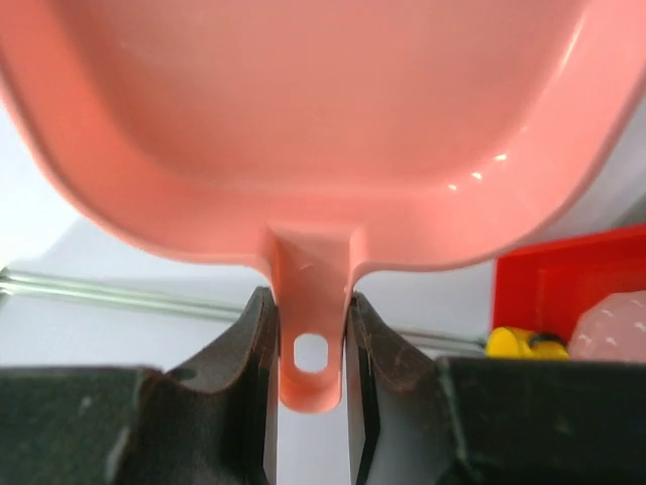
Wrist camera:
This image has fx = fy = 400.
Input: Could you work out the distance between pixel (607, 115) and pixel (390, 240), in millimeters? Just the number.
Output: 59
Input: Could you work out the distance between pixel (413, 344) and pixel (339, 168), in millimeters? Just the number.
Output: 765
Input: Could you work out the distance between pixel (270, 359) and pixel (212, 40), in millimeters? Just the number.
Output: 85
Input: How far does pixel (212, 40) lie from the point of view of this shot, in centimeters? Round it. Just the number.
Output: 10
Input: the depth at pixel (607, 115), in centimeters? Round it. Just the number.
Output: 9
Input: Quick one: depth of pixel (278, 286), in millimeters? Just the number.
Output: 122
